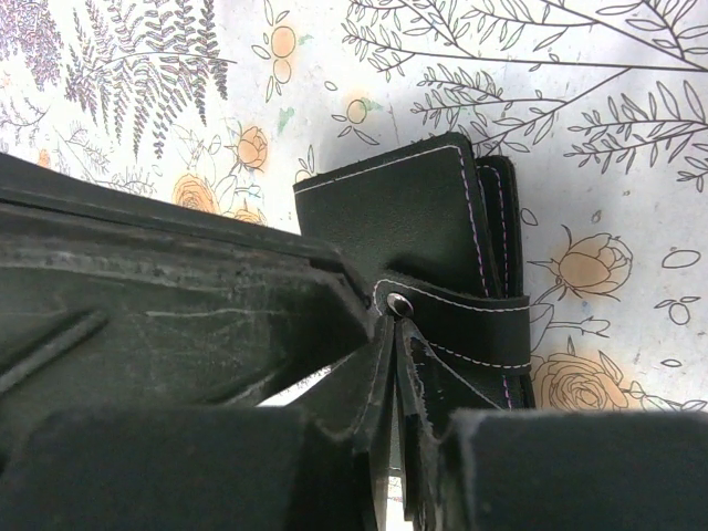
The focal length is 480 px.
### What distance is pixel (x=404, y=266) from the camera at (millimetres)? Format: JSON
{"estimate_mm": 144}

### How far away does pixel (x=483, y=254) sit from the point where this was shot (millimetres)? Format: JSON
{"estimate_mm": 128}

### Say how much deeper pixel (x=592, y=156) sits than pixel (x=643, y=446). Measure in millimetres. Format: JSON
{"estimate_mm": 88}

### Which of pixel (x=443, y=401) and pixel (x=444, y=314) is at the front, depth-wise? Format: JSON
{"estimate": "pixel (x=443, y=401)"}

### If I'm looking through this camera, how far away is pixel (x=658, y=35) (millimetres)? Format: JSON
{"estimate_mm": 103}

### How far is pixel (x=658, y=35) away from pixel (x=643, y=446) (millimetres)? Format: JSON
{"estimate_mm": 110}

